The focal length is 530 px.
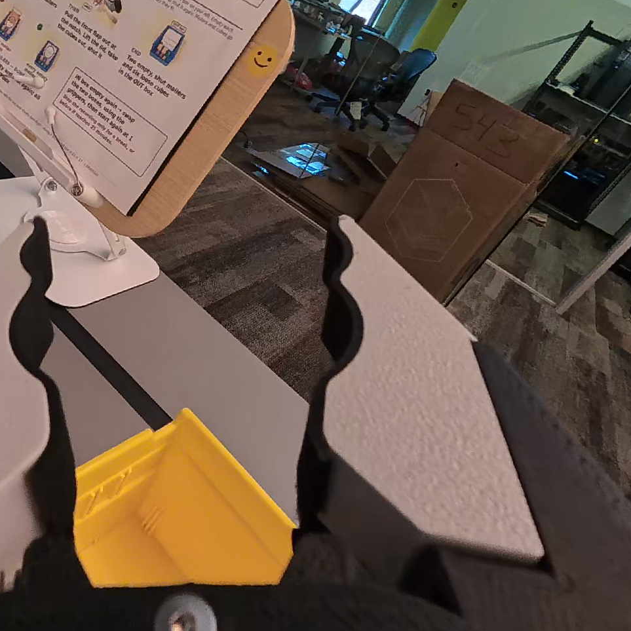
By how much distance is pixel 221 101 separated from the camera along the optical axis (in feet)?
1.31

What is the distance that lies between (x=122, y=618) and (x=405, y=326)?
65mm

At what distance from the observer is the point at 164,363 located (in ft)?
1.70

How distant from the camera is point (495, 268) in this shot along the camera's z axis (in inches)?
156.11

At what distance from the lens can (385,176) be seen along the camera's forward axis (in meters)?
3.35

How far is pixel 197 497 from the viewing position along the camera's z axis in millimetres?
360

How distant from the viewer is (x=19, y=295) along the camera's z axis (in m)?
0.09

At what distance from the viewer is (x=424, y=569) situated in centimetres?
6.9

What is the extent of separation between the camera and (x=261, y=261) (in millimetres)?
2341

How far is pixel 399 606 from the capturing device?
0.191ft

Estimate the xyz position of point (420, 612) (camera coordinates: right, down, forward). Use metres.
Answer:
(0.009, 0.028, 0.058)

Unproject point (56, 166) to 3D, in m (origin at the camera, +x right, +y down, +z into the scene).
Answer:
(-0.225, -0.130, 0.407)

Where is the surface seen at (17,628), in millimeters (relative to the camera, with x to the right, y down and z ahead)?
(-29, 30, 48)
